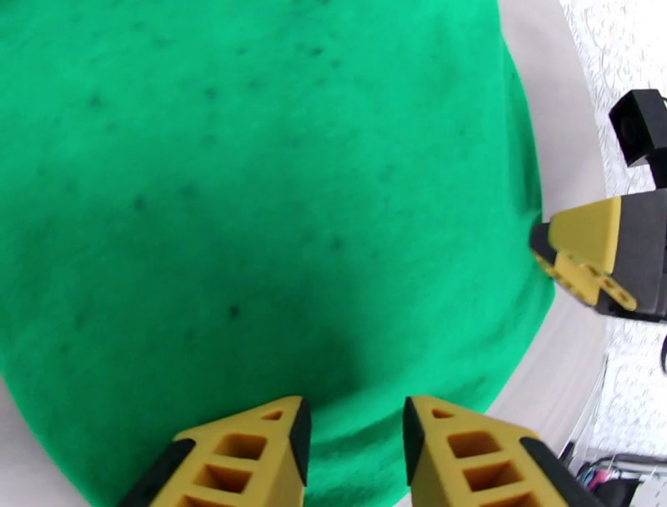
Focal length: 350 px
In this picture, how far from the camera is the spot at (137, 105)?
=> 6.4 cm.
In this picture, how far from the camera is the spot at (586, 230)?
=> 12.8 cm.
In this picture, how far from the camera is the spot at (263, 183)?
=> 8.5 cm.
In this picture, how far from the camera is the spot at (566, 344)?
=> 27.0 cm.
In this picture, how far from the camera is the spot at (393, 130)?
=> 11.0 cm.
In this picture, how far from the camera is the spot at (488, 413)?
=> 17.2 cm.
